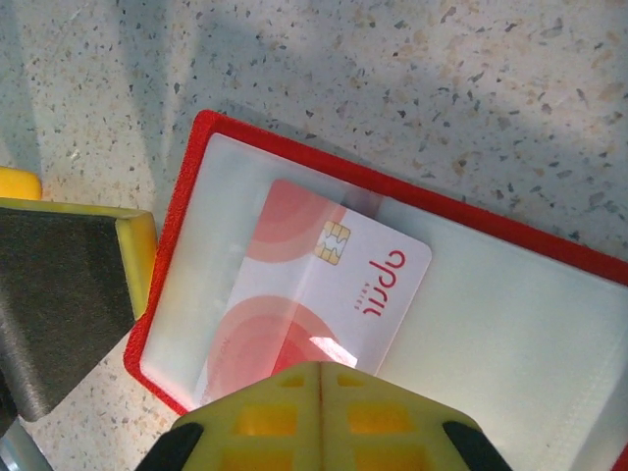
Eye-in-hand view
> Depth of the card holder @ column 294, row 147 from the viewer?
12 cm
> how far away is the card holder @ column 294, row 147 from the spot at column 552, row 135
7 cm
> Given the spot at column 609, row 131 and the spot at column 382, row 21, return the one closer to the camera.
the spot at column 609, row 131
